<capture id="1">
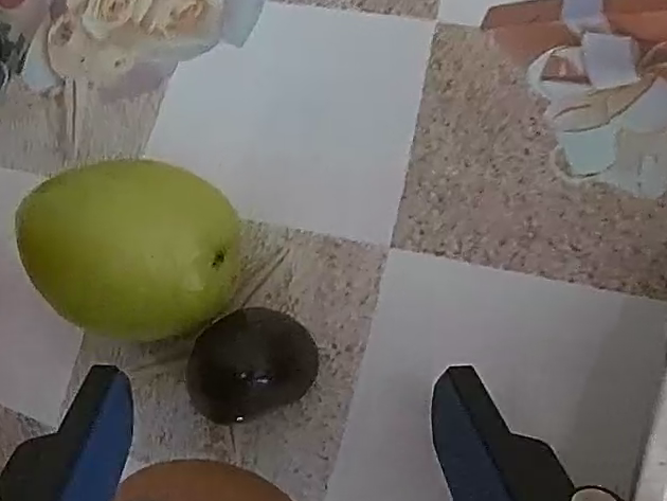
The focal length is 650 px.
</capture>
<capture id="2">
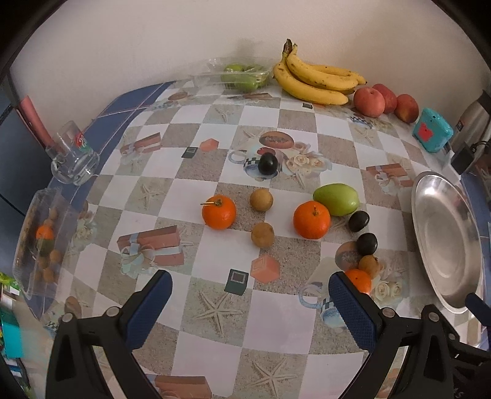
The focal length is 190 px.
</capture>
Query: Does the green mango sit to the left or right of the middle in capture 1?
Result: left
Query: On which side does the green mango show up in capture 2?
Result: right
